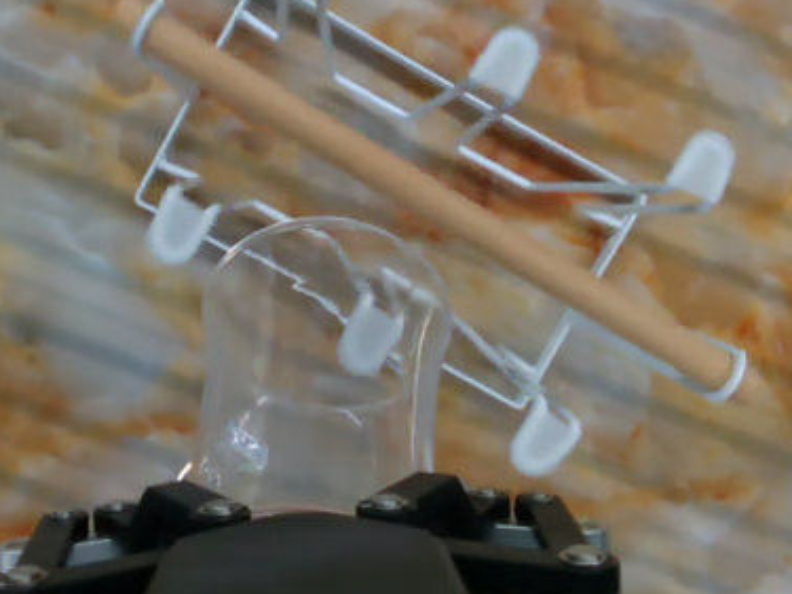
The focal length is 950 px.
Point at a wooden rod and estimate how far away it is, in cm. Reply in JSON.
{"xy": [243, 87], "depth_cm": 31.6}
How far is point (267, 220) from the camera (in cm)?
50.7
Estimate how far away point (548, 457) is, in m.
0.353
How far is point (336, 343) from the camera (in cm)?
43.9
